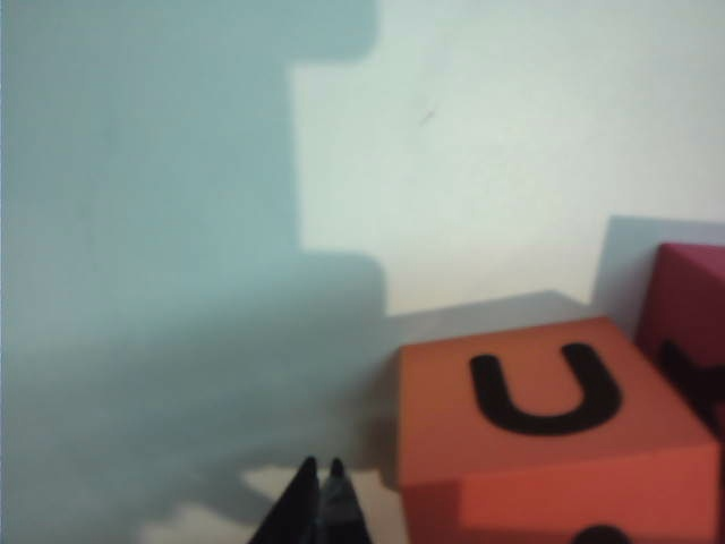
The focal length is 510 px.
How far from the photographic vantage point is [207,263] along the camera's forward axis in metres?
0.13

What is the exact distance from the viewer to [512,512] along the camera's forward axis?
8.0 centimetres

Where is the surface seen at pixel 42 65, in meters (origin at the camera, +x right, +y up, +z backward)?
(-0.074, 0.047, -0.115)

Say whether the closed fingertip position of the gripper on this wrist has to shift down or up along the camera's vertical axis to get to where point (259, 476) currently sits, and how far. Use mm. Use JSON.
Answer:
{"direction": "down", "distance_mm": 20}

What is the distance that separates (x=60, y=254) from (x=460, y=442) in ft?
0.35

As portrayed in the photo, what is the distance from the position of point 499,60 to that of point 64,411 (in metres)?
0.14

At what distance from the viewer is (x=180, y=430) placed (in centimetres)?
14.4

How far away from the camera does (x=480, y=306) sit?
0.416 feet

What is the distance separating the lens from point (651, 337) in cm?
11.8

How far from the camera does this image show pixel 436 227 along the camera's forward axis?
0.12m

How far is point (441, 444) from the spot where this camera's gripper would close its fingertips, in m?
0.02

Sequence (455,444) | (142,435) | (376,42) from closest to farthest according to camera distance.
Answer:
1. (455,444)
2. (376,42)
3. (142,435)

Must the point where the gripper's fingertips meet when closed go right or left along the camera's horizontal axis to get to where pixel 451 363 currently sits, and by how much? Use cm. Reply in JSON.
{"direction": "right", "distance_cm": 2.7}

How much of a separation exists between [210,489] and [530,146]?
128mm

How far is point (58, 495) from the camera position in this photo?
0.15 meters

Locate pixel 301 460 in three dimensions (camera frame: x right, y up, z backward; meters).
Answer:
(-0.020, -0.053, -0.145)

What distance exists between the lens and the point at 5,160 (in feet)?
0.40

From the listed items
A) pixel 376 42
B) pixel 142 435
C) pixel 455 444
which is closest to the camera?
pixel 455 444

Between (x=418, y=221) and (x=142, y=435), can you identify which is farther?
(x=142, y=435)

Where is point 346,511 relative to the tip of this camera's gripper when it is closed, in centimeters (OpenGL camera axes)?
(0.5, 0.1, 1.4)

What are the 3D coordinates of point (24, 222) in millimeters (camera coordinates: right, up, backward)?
(-86, 13, -127)

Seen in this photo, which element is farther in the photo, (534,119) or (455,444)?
(534,119)

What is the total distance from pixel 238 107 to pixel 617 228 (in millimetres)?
90

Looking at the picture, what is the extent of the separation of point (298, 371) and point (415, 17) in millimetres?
89

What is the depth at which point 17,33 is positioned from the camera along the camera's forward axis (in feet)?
0.37

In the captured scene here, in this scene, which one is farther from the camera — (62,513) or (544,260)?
(62,513)

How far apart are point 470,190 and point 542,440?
0.06m
